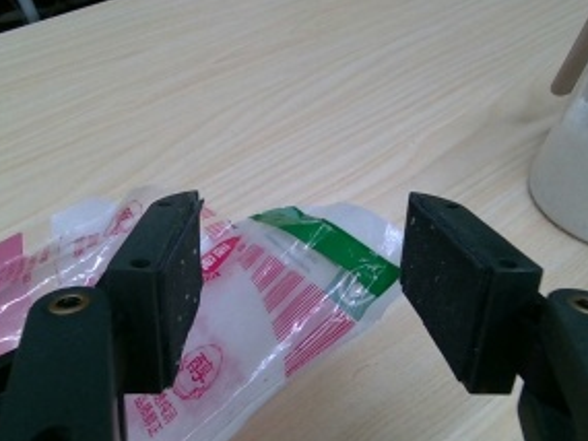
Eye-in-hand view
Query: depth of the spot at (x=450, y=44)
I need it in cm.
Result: Around 36.2cm.
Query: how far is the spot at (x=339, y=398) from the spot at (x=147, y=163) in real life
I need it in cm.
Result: Close to 17.8cm.
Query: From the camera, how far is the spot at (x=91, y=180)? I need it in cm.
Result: It's about 26.3cm away.
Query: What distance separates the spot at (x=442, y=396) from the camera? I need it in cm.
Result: Roughly 18.2cm.
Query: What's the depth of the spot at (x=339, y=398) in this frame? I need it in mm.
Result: It's roughly 181mm from the lens.
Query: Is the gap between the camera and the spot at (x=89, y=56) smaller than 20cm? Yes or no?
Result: no
